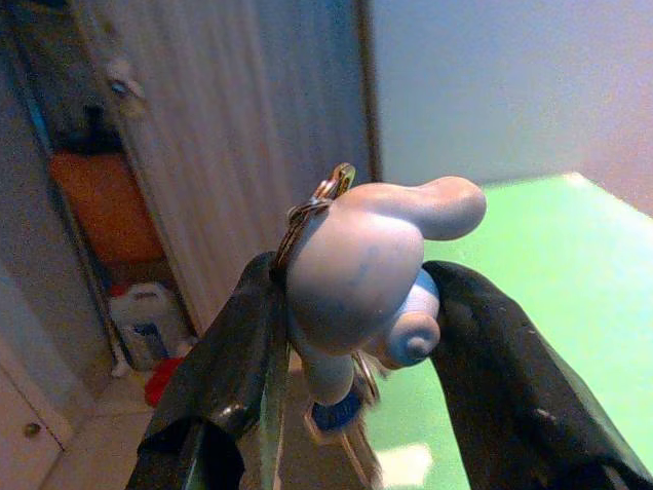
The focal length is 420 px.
What's the distance from my viewpoint to the spot at pixel <126, 57>?
approx. 82.0 centimeters
Distance of the keys located at <362, 280> from the lens?
approx. 7.6 centimeters
Depth to the spot at pixel <470, 188>, please.
approx. 8.7 centimeters
Please report the distance between the lens and the spot at pixel <158, 70>.
approx. 82.8 centimeters
